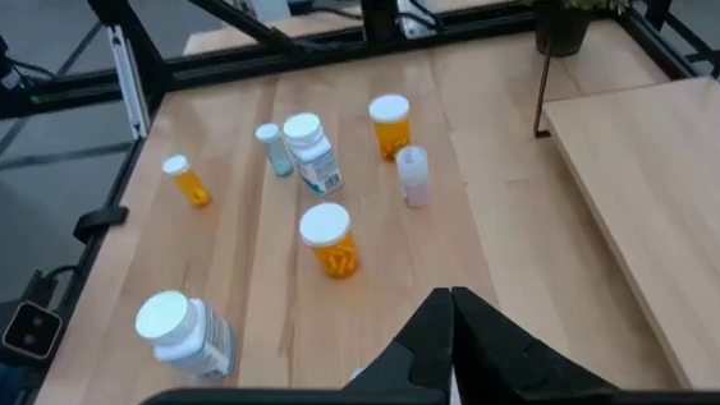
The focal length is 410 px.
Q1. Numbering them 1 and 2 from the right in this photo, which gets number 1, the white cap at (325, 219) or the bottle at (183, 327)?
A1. the white cap

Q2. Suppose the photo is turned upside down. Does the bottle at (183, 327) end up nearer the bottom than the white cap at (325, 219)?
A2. no

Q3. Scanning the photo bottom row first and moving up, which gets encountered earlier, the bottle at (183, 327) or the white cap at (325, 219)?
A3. the bottle

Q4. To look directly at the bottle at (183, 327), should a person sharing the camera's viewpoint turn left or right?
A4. left

